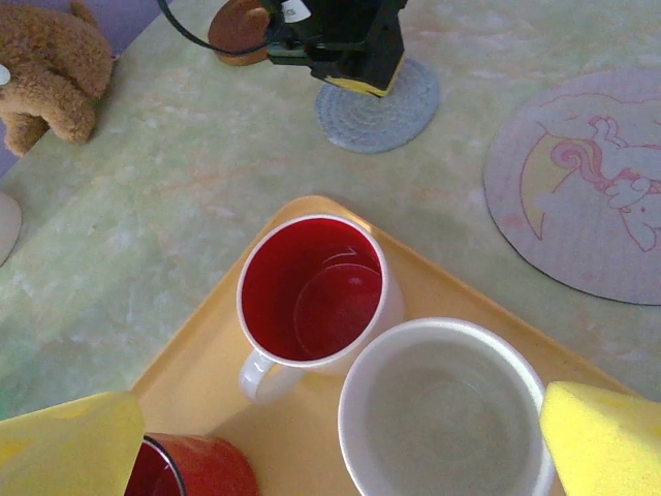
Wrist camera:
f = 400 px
With columns numbered from the right edge, is the column shift that would bring the white cup near x=444, y=413 to the centre negative or positive?
A: negative
B: positive

B: positive

Which sideways direction, right or left, would bring the gripper nearer to the white cup near x=444, y=413 as the camera sees it?
A: right
B: left

A: right

